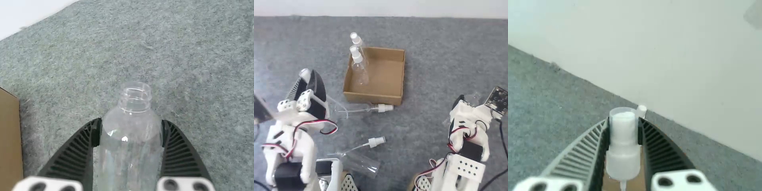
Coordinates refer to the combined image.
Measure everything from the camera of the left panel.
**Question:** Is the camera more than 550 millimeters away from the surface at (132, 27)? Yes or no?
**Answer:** No.

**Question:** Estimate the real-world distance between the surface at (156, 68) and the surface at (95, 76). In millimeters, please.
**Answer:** Around 96 millimeters.

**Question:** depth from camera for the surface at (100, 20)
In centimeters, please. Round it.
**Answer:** Around 34 centimeters.

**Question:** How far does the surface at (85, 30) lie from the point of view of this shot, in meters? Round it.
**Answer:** Around 0.34 meters.

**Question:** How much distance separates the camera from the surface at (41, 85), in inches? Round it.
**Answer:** Around 12 inches.

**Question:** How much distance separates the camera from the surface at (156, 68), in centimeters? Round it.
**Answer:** Around 26 centimeters.

